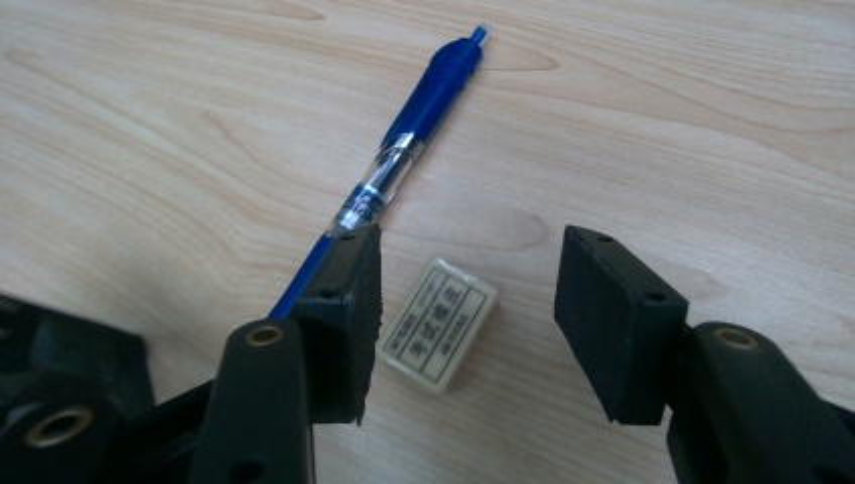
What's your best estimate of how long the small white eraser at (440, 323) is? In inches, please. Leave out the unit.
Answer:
1.2
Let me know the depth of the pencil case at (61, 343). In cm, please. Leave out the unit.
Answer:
9.2
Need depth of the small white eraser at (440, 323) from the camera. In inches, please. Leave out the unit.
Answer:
4.7
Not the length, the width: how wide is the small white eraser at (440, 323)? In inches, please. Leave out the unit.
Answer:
0.8
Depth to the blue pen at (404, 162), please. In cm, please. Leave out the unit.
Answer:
14.6
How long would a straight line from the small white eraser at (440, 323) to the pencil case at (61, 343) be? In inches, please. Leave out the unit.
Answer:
3.4
